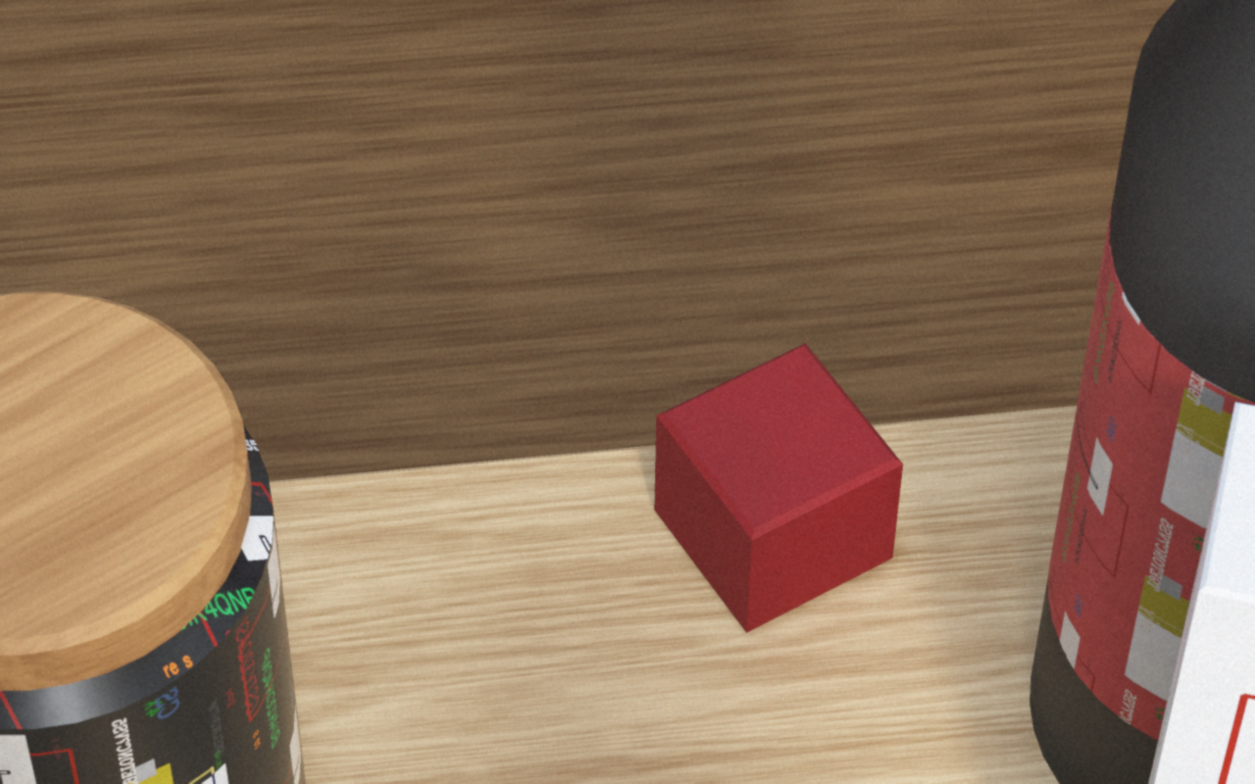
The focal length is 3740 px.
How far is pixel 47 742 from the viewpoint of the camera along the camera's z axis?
2.123ft

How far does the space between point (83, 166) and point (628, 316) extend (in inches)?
10.51

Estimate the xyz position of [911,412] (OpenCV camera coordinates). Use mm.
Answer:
(125, 9, 1652)

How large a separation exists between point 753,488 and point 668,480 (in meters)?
0.029

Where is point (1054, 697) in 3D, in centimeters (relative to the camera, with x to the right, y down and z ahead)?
(8.5, 6.1, 74.8)

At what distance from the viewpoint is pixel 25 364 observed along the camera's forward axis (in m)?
0.666

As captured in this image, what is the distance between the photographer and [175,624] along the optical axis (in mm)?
644

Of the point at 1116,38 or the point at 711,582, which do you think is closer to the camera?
the point at 711,582

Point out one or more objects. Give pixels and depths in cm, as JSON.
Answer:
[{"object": "block", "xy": [777, 486], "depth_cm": 76.1}]

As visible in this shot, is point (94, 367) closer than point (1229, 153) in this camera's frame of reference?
No

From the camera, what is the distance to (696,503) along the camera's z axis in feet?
2.543

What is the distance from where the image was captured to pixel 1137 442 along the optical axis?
26.15 inches

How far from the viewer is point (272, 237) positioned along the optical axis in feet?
5.609

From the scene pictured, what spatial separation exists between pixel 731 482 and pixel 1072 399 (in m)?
0.912

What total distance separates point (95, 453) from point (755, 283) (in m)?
1.054

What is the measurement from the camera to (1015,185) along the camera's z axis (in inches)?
68.17

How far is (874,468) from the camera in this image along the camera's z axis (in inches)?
30.09

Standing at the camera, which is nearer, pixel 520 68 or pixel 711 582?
pixel 711 582
